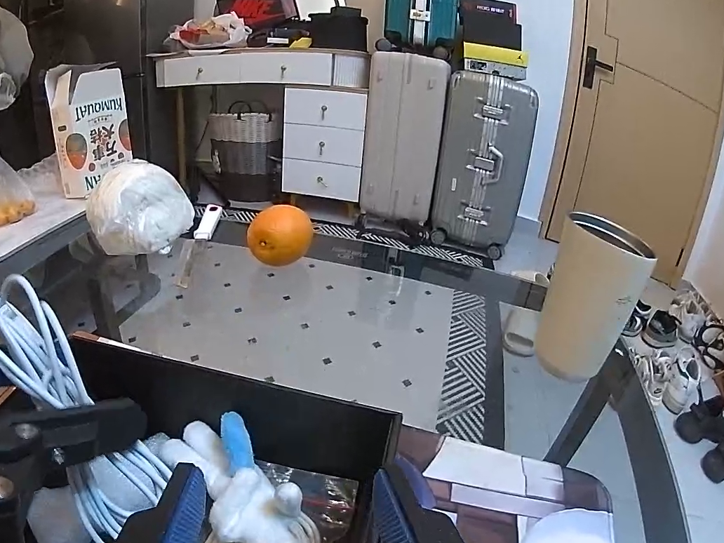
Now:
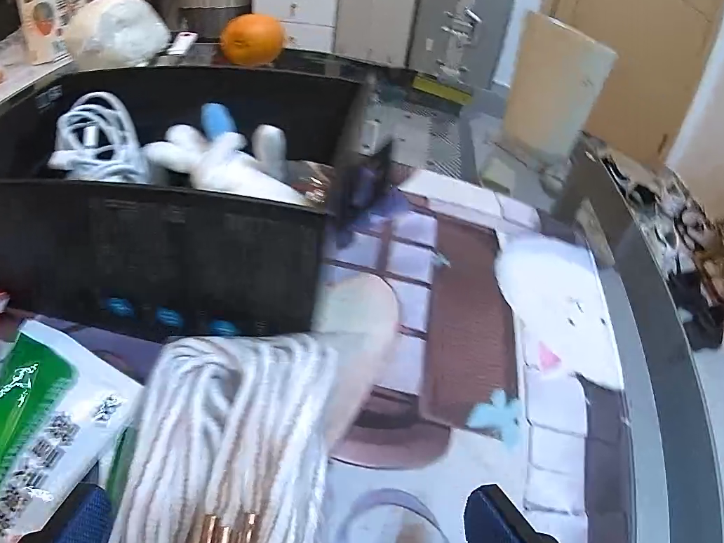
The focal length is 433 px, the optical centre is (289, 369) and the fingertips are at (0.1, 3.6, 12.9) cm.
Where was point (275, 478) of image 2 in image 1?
out of view
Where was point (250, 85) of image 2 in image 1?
[271, 399]
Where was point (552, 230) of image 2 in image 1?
[574, 493]
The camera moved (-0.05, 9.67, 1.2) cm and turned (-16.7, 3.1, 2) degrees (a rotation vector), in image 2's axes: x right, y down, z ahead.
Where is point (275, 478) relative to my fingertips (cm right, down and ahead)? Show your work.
Match in image 1: out of view, so can't triangulate
Depth by eye ≈ 11.2 cm
Right of the camera = (x − centre x) × depth ÷ focal length = (275 − 289) × 11.2 ÷ 433 = -0.4 cm
Down from the camera = (y − centre y) × depth ÷ focal length = (478 − 369) × 11.2 ÷ 433 = 2.8 cm
From the fingertips = (right, down, depth) − fingertips = (-0.4, 2.8, 11.2) − (0.1, 3.6, 12.9) = (-0.5, -0.8, -1.7) cm
Would closing now pinch that exact spot? maybe
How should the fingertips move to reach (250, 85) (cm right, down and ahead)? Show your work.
Match in image 1: (271, 399)
Lens distortion: too large to triangulate
Depth by eye ≈ 17.6 cm
Right of the camera ≈ -1.9 cm
Down from the camera ≈ -13.8 cm
From the fingertips = (right, down, depth) − fingertips = (-1.9, -13.8, 17.6) − (0.1, 3.6, 12.9) = (-2.0, -17.4, 4.7) cm
Would closing now pinch that exact spot? no
